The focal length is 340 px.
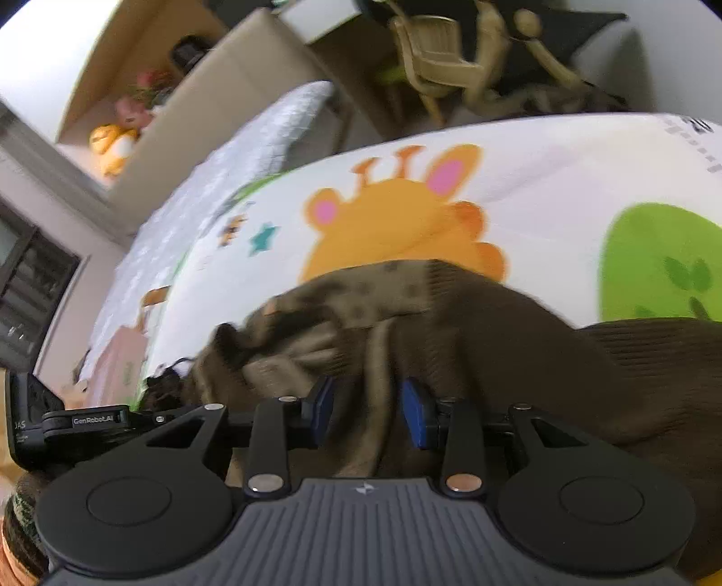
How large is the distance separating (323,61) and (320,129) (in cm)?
35.0

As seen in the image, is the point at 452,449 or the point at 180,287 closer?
the point at 452,449

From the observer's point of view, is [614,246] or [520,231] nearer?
[614,246]

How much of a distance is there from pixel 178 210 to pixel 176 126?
0.43 meters

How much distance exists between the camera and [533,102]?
52.7cm

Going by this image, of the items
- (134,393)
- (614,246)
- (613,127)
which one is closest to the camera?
(614,246)

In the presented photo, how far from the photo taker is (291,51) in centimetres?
84.0

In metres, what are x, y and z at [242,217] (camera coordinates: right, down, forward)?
(-0.173, -0.123, 0.431)

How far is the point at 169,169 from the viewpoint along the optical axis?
126.3cm

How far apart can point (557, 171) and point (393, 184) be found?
137 mm

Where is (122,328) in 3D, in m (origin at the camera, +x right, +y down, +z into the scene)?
(-0.457, 0.041, 0.504)

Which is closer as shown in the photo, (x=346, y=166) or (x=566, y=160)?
(x=566, y=160)

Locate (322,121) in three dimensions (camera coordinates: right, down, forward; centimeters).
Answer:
(-13.3, -54.5, 87.7)

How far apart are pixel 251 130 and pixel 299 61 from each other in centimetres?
28.3

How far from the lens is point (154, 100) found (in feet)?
3.65

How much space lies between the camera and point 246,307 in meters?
0.33

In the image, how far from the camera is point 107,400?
0.41 metres

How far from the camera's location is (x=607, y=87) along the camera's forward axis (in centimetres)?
69.2

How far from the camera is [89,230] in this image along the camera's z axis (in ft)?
6.27

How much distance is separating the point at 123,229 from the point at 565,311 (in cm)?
287.3

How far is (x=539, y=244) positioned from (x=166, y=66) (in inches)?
76.95

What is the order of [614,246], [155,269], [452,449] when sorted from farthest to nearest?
[155,269] > [614,246] > [452,449]

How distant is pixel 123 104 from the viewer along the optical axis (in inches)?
51.28
